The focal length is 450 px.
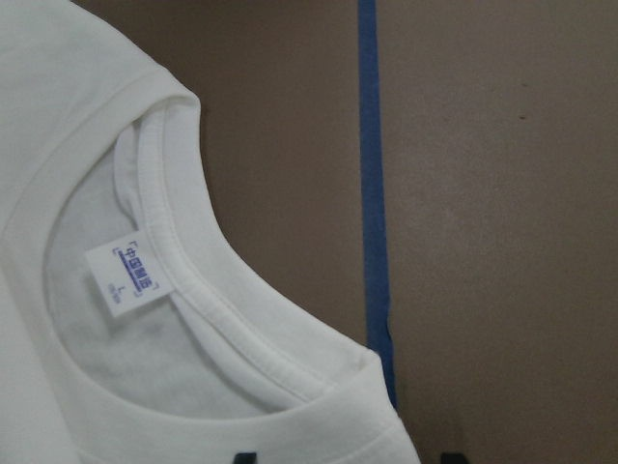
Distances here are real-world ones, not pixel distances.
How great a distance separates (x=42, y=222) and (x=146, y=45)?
10.8 cm

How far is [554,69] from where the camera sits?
9.05 inches

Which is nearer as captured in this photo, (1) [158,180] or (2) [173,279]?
(2) [173,279]

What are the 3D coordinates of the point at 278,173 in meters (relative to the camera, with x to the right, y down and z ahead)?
(-0.014, -0.026, 0.203)

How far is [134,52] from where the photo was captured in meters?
0.23

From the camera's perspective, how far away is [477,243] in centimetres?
18.8

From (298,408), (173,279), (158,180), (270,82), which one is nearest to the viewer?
(298,408)

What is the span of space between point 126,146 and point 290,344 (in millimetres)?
121

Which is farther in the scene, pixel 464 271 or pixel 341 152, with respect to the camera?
pixel 341 152

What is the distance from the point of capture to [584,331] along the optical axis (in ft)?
0.57

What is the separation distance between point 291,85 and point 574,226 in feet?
0.48

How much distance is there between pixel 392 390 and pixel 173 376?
0.267 ft

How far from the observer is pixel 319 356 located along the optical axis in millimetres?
168

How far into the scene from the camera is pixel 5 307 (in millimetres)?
175

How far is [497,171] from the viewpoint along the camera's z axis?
204 millimetres

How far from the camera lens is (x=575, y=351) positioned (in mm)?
169

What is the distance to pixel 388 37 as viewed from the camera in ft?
0.79

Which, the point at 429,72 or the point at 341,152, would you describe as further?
the point at 429,72

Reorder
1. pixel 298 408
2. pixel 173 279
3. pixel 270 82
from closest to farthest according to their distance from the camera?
1. pixel 298 408
2. pixel 173 279
3. pixel 270 82

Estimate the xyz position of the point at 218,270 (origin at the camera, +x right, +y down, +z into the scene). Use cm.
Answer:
(-3.7, 1.6, 18.2)

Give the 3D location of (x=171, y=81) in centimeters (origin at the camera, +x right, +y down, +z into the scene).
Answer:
(-7.0, -7.5, 22.5)

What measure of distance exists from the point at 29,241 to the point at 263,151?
0.351 ft

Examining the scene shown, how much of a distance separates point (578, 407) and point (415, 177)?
0.11 m
